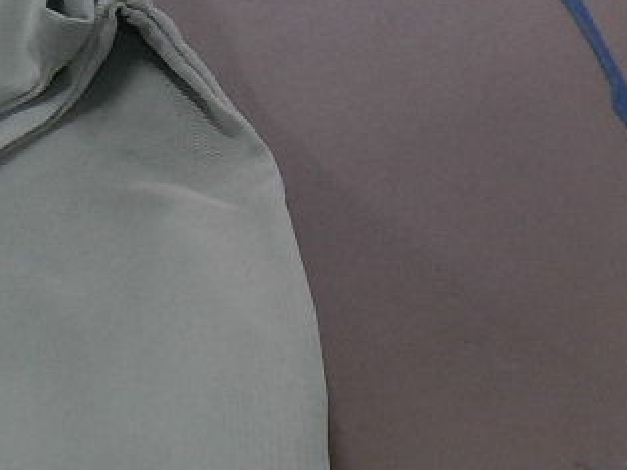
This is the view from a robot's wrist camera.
If I'm looking through this camera, how far away is the spot at <571, 187>?
[A] 23 cm [B] 40 cm [C] 120 cm [D] 69 cm
B
Can you tell how far the spot at <569, 43> is from the camera?
[A] 21 cm [B] 42 cm
B
Estimate the camera's range to the spot at <431, 91>.
[A] 6 cm [B] 12 cm [C] 42 cm [D] 22 cm
C
What's the depth of the spot at <497, 286> in this frame?
[A] 20 cm [B] 40 cm
B
The spot at <199, 244> is how far from the camera?
[A] 85 cm [B] 59 cm [C] 121 cm [D] 41 cm
D
Is the spot at <185, 444> nearer to the camera than the spot at <352, 23>, or the other way round?
[A] the spot at <352, 23> [B] the spot at <185, 444>
B
